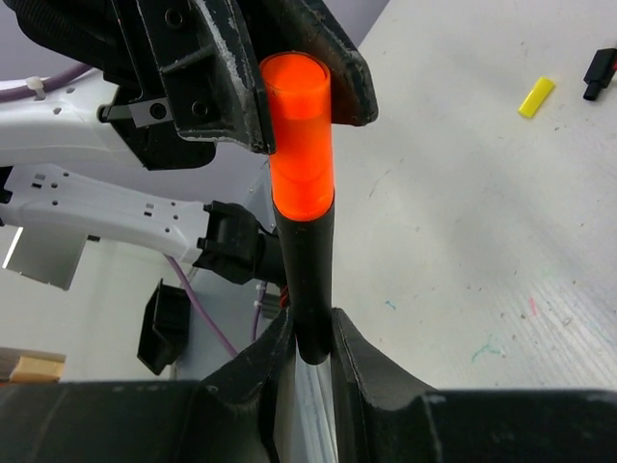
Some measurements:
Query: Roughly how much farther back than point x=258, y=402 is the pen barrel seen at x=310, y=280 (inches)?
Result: 2.1 inches
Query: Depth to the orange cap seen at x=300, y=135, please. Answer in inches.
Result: 3.1 inches
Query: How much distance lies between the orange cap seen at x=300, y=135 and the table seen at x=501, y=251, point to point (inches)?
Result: 10.4 inches
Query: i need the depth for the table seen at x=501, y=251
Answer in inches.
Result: 11.7 inches
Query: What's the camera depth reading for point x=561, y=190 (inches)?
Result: 10.6 inches
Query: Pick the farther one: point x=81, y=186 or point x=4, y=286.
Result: point x=4, y=286
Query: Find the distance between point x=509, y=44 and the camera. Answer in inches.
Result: 13.6 inches
